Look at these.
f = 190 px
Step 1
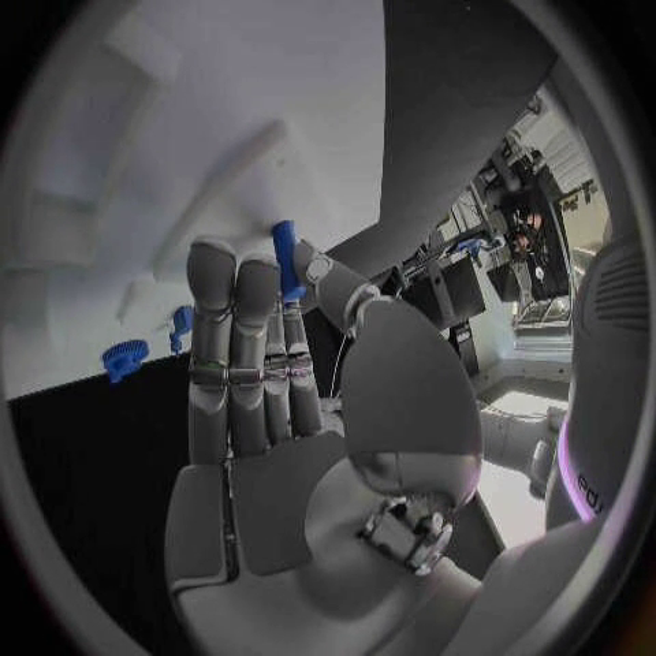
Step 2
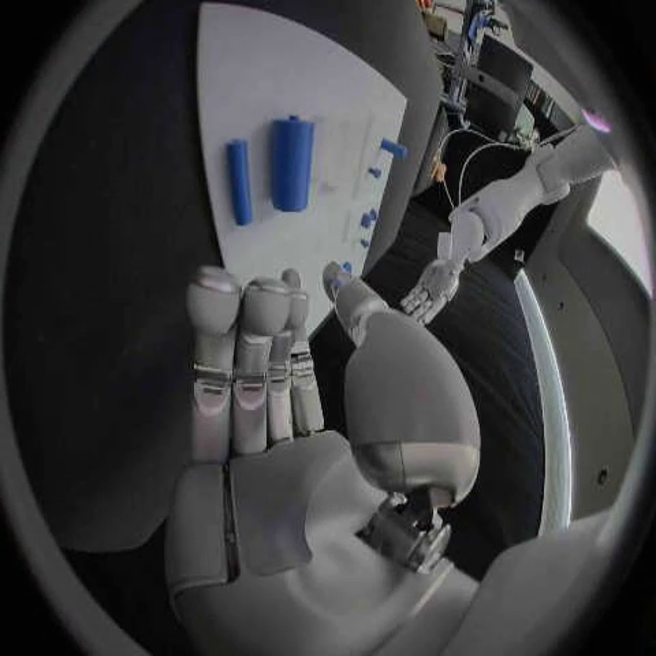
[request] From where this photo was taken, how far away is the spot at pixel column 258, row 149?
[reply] 112 mm
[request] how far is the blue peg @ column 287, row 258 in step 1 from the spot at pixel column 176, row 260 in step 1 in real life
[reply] 73 mm
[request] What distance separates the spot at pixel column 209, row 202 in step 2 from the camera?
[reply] 108 mm
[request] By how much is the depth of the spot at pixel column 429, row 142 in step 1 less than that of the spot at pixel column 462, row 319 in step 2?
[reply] 1146 mm
